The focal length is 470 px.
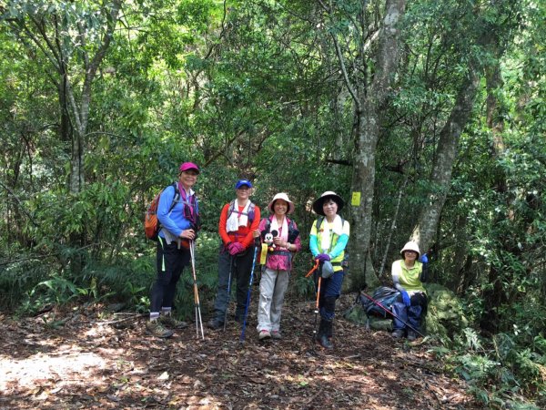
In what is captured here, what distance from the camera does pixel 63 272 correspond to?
21.7ft

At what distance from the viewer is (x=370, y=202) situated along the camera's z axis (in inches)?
323

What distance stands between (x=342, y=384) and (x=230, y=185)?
207 inches

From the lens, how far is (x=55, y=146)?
28.1ft

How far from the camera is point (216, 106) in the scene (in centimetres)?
989

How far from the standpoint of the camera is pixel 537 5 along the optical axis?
7.29 metres

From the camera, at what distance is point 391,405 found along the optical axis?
4.38 m

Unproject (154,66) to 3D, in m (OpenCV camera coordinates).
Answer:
(-3.01, -3.52, 11.92)

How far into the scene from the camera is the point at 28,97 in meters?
9.09

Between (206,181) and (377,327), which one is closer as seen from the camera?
(377,327)

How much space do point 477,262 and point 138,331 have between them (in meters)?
6.06

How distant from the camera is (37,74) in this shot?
8.84m

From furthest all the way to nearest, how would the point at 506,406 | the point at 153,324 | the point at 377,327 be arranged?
the point at 377,327, the point at 153,324, the point at 506,406

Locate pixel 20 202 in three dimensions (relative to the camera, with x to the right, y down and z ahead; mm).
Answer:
(-3527, -32, 6562)

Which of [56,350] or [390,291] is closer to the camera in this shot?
[56,350]

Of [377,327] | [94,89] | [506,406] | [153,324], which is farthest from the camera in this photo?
[94,89]

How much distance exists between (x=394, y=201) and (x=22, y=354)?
6977mm

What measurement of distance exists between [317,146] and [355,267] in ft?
9.55

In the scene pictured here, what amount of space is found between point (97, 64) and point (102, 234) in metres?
2.58

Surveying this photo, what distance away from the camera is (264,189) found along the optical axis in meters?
10.1

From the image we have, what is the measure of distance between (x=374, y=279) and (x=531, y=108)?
3.76 metres

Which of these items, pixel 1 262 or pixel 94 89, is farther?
pixel 94 89

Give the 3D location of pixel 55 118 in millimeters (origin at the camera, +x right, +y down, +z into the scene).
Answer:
(-4428, -1747, 9547)
